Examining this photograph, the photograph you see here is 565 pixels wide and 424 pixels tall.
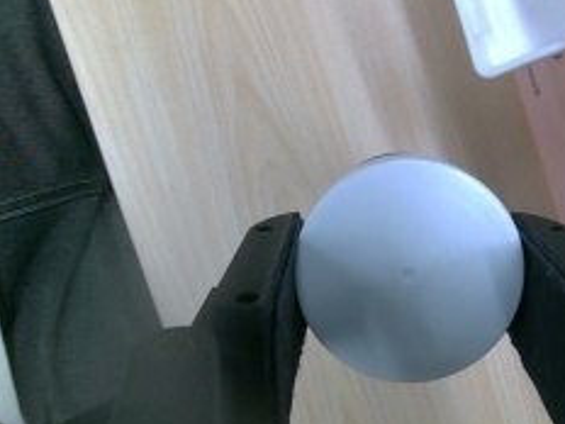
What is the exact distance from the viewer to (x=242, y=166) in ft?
0.788

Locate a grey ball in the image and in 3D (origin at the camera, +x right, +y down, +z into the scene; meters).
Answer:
(407,269), at (0.021, 0.010, 0.087)

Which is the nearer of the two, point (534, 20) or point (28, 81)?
point (534, 20)

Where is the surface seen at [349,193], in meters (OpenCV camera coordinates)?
(0.012, -0.003, 0.090)

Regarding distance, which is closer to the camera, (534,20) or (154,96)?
(534,20)

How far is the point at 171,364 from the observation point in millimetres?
68

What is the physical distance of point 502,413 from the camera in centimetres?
22.3

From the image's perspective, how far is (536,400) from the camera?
220mm

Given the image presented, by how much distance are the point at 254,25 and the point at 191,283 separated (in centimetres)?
11.8

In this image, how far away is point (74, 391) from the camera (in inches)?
12.75

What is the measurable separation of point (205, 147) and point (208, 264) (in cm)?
5.2

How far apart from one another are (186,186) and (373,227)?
0.552ft

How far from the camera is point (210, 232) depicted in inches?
9.66

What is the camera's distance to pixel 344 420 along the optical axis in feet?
0.786

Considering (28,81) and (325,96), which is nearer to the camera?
(325,96)

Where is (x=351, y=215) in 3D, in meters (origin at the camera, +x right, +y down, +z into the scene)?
(0.012, 0.001, 0.089)

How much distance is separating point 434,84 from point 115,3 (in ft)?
0.473

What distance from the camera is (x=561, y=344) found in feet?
0.241
